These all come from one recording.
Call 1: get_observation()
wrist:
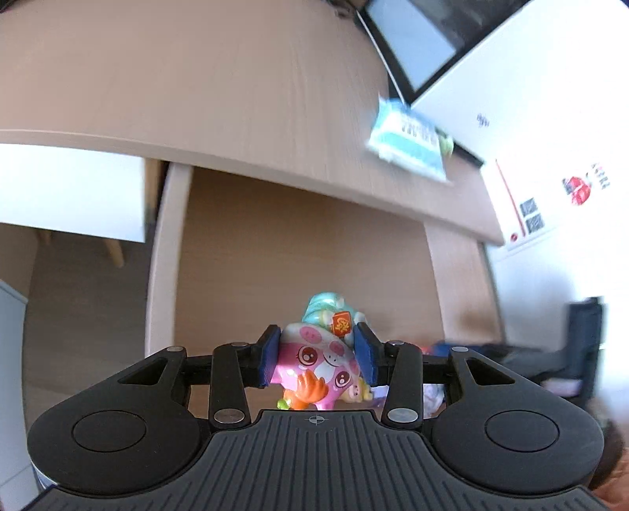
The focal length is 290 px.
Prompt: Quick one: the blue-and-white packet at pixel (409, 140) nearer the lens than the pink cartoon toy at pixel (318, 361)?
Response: no

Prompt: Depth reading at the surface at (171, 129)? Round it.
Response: 18 cm

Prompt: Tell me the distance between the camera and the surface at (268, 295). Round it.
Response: 29 cm

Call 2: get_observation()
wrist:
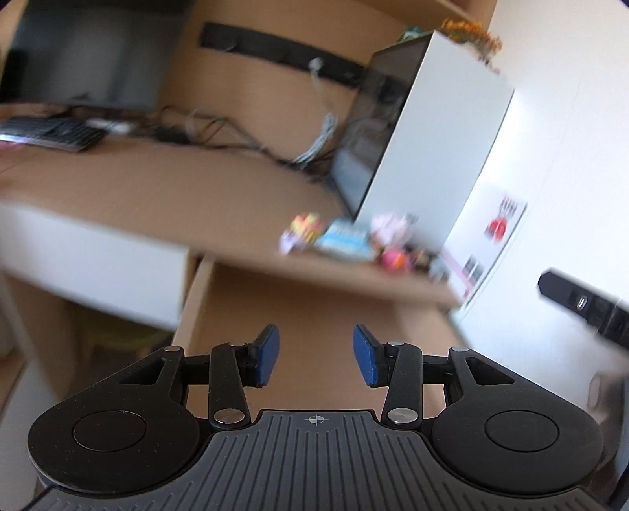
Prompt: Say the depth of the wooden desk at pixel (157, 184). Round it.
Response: 48 cm

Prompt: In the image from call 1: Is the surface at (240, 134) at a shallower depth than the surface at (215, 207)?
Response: yes

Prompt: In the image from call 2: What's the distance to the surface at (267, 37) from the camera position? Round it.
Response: 65 cm

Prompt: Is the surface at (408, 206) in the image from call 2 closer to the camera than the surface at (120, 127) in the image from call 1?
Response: no

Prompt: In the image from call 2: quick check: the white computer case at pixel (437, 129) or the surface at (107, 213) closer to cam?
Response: the surface at (107, 213)

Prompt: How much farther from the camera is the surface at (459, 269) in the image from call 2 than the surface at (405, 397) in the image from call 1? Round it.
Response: 44 cm

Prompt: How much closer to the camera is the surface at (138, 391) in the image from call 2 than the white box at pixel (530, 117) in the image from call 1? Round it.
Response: 22 cm

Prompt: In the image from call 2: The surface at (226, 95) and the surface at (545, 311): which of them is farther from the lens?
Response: the surface at (226, 95)

